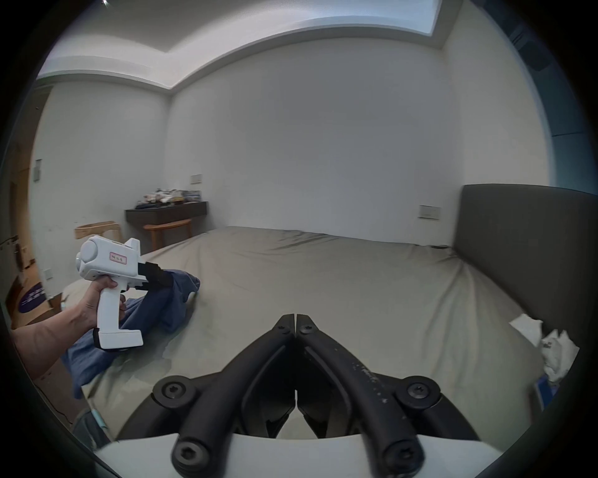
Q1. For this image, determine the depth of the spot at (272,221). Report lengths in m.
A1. around 1.440 m

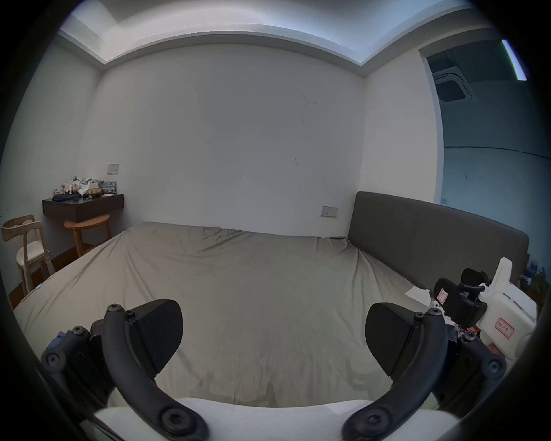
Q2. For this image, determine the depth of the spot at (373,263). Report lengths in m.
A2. around 1.029 m

